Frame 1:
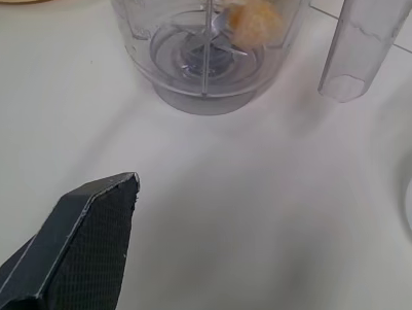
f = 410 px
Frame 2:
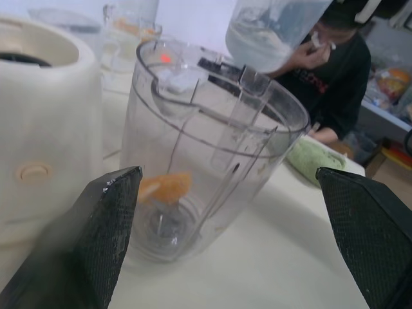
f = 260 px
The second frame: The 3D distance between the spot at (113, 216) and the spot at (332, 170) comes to 3.0 in.
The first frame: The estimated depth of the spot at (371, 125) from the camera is 10.0 in.
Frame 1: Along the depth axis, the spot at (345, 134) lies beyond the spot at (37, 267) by 7.4 in.
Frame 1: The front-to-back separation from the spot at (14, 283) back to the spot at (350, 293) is 4.8 in.
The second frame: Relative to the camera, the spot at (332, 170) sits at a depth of 3.6 in.
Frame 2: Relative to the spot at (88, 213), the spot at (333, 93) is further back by 32.7 in.
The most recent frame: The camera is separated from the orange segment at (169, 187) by 6.5 in.
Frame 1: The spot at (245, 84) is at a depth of 9.2 in.
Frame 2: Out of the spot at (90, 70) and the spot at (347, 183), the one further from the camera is the spot at (90, 70).
